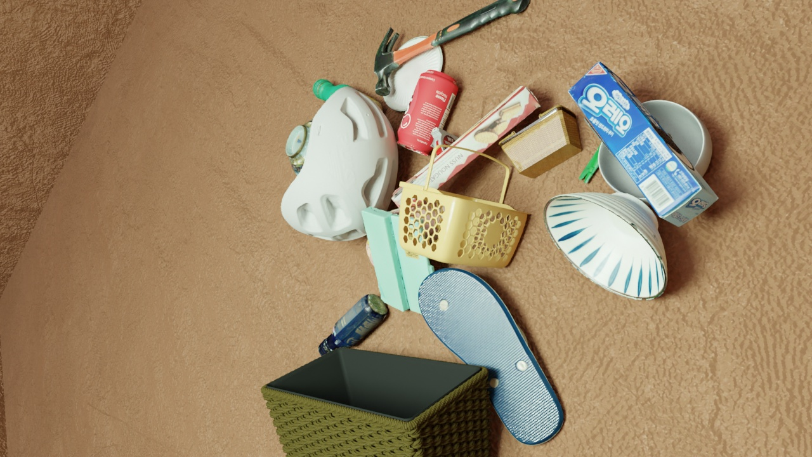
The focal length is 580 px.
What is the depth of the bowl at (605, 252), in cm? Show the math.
Edge pixels: (551, 237), (661, 238)
Real size parallel to the image plane ≈ 14.1 cm
Apparent size = sqrt((661 - 551)^2 + (238 - 237)^2) = 110 px
Distance = focal length * real size / apparent size = 580 * 14.1 / 110 = 74.3 cm
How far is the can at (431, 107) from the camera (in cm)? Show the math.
Edge pixels: (444, 72), (411, 151)
Real size parallel to the image plane ≈ 15.4 cm
Apparent size = sqrt((444 - 411)^2 + (151 - 72)^2) = 86 px
Distance = focal length * real size / apparent size = 580 * 15.4 / 86 = 103.9 cm
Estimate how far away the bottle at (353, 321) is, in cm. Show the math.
Edge pixels: (321, 355), (382, 300)
Real size parallel to the image plane ≈ 15.3 cm
Apparent size = sqrt((382 - 321)^2 + (355 - 300)^2) = 82 px
Distance = focal length * real size / apparent size = 580 * 15.3 / 82 = 108.2 cm
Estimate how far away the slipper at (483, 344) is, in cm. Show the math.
Edge pixels: (434, 271), (556, 435)
Real size parallel to the image plane ≈ 30.3 cm
Apparent size = sqrt((556 - 434)^2 + (435 - 271)^2) = 204 px
Distance = focal length * real size / apparent size = 580 * 30.3 / 204 = 86.1 cm
